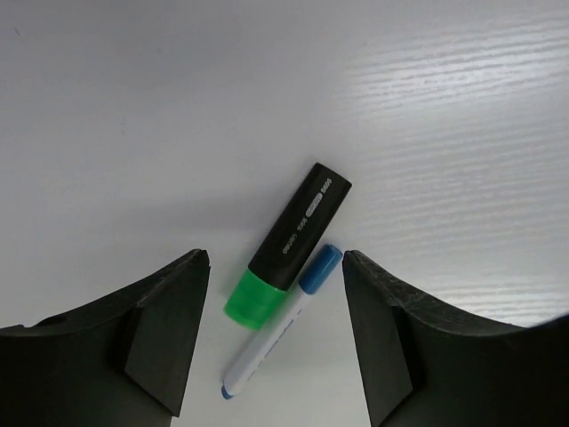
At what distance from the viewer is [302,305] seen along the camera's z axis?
0.21 meters

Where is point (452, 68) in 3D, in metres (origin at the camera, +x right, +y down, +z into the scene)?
(0.087, -0.078, 0.180)

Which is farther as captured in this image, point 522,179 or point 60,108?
point 60,108

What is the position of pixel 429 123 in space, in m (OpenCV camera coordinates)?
(0.077, -0.051, 0.186)

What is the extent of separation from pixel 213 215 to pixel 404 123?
12.1 cm

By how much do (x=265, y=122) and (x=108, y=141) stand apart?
97 mm

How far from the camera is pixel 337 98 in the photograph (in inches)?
7.47

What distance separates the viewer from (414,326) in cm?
6.9

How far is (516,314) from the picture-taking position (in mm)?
199

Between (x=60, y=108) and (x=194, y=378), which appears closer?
(x=60, y=108)

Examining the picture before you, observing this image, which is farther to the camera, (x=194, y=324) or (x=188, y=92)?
(x=188, y=92)

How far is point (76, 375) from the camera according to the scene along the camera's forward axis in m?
0.06

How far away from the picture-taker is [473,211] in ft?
0.63

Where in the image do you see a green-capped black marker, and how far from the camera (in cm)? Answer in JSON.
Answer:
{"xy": [289, 245], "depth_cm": 19.2}

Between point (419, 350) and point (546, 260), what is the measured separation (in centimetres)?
17.3

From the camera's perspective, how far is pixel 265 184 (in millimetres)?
203

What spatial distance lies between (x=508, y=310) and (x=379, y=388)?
14.6 cm

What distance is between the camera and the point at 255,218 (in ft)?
0.68

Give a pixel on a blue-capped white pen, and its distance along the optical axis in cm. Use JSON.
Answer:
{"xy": [283, 320], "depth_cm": 21.0}
